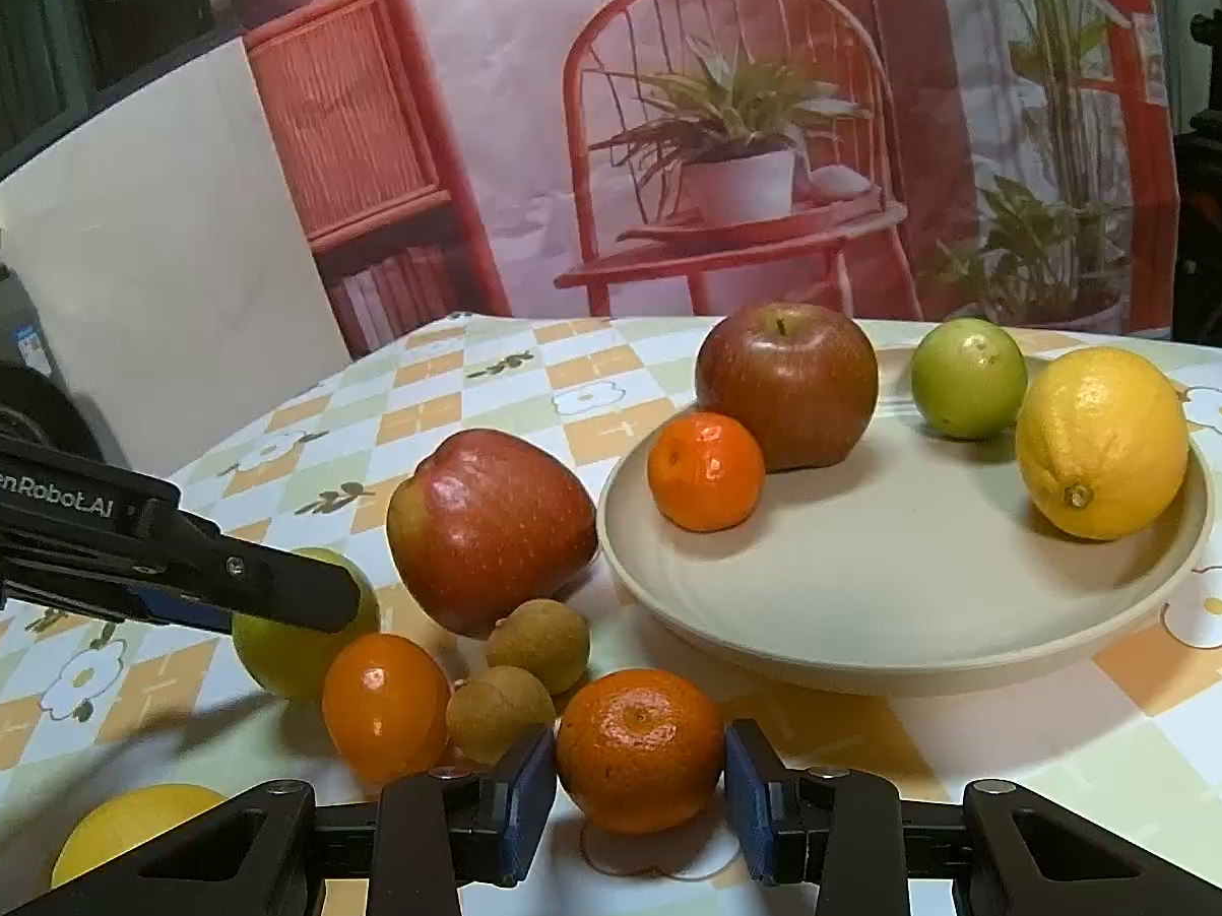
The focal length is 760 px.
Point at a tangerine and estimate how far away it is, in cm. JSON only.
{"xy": [637, 737], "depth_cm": 13.2}
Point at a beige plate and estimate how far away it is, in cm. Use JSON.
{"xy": [908, 568], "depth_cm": 21.7}
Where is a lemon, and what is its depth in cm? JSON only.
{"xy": [1100, 444], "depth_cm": 17.5}
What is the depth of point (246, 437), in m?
0.528
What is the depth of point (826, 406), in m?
0.248
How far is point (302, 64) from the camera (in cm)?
67.4
